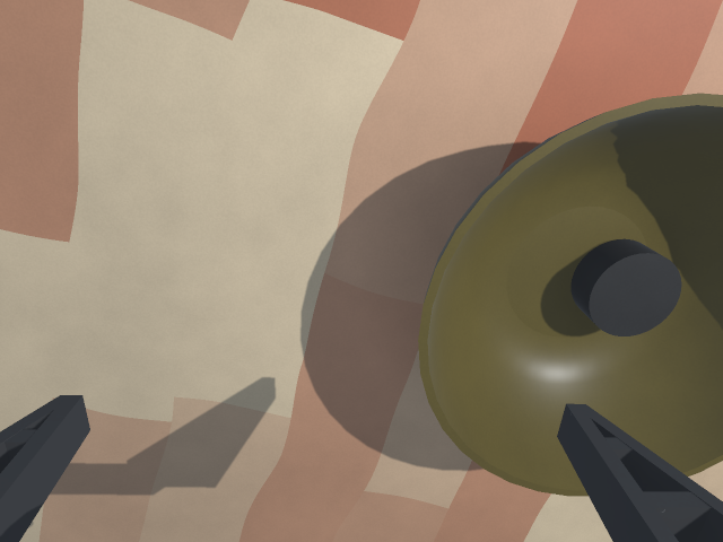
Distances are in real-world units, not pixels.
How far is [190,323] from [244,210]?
0.055m

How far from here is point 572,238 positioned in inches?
7.54

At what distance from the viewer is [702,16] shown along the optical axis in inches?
6.54

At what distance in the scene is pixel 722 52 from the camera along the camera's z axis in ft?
0.561

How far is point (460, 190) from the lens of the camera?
0.609 ft

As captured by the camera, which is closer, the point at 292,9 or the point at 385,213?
the point at 292,9

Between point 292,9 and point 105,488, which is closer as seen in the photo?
point 292,9

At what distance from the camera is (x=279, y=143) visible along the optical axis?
17.5cm

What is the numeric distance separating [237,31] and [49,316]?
0.135 m

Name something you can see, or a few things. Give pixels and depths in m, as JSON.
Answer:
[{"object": "cap", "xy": [626, 287], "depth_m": 0.183}, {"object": "bowl", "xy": [532, 320], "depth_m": 0.205}]

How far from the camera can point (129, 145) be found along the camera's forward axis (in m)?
0.173

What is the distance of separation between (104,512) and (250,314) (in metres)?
0.135

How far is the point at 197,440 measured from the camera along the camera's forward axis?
226 millimetres

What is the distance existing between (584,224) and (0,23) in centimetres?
21.4

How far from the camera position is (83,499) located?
23.7 centimetres

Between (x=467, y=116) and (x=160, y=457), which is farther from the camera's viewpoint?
(x=160, y=457)

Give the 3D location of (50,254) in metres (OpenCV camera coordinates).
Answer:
(-0.120, -0.006, 0.187)

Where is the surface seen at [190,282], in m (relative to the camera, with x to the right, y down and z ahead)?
(-0.069, 0.005, 0.195)
